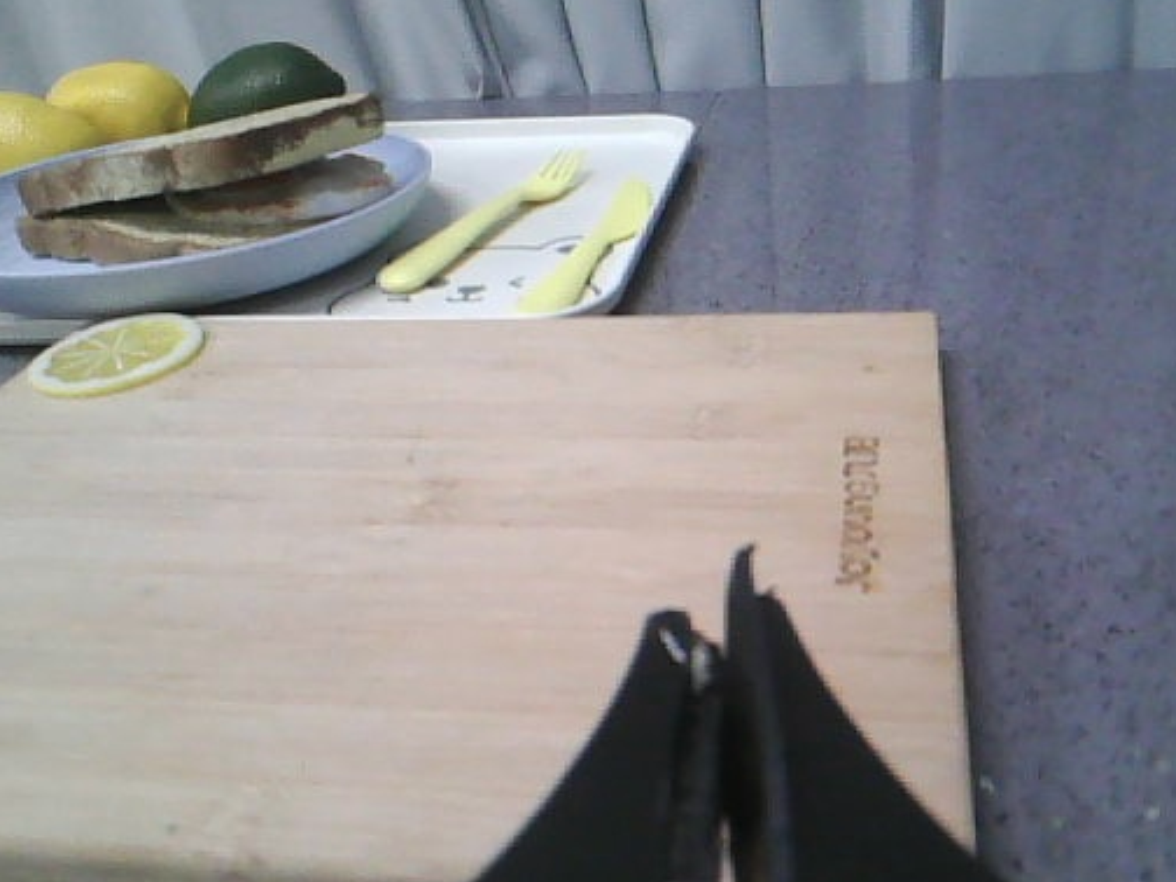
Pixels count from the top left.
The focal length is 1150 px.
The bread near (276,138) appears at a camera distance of 46.5 cm.
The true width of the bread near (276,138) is 2.4 cm.
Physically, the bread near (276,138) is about 16.5 cm in length.
